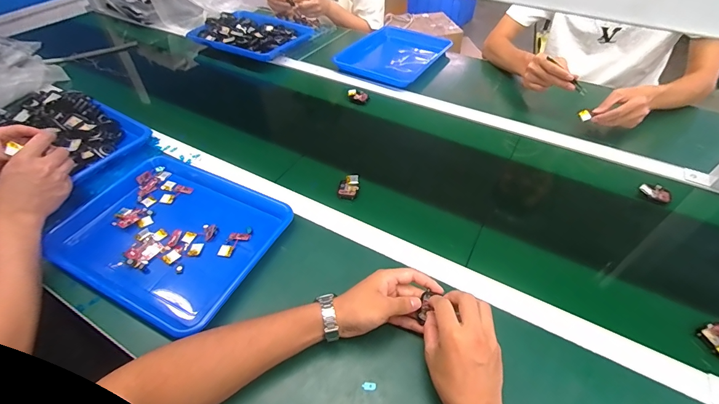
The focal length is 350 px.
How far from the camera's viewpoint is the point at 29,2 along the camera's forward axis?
4.919 ft

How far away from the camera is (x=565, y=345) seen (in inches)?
17.62

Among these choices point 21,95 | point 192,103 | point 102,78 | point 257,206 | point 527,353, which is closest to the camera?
point 527,353

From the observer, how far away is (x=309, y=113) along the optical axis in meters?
1.504

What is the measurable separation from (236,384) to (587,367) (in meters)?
0.425

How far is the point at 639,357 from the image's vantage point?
435 millimetres

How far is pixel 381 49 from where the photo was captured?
110.2cm

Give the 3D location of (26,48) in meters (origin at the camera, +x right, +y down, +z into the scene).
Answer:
(-0.838, -0.385, 0.870)

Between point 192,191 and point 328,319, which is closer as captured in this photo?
point 328,319

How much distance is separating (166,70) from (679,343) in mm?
1574

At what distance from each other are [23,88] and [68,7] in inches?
45.36

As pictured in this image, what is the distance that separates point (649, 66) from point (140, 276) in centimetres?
121.8

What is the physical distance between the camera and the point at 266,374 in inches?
16.54

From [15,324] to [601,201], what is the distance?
1.296m

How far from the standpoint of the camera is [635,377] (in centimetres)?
41.7

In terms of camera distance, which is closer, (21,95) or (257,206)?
(257,206)

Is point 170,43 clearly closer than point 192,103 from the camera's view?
Yes

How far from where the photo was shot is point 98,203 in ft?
1.937

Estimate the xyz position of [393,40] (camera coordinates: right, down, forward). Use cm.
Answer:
(10.9, -51.6, 110.4)

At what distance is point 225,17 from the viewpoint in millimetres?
1082

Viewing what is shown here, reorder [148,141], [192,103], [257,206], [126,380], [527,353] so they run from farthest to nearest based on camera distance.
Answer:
1. [192,103]
2. [148,141]
3. [257,206]
4. [527,353]
5. [126,380]

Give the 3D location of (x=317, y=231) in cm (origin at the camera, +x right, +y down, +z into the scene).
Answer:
(-7.0, 5.0, 57.4)

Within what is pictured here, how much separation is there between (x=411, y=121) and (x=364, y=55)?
1.111 ft
